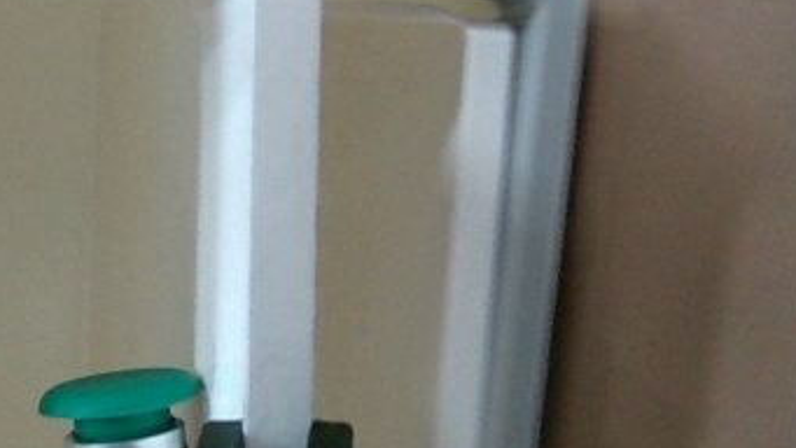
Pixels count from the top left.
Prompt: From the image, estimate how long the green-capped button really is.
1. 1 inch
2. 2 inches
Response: 1. 1 inch

